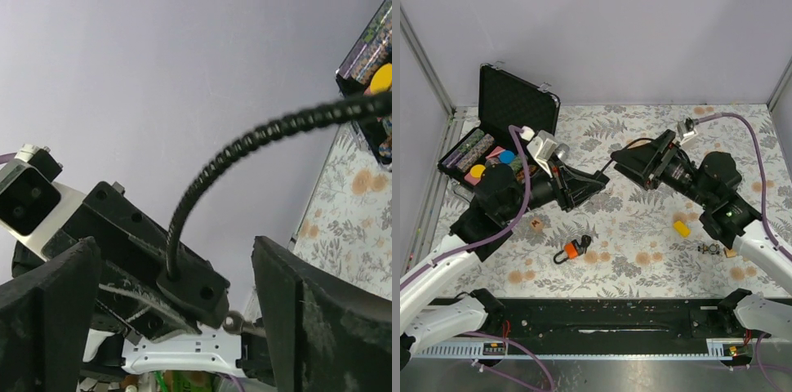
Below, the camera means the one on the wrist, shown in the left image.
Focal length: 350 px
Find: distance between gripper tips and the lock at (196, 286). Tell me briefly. 3.8 cm.
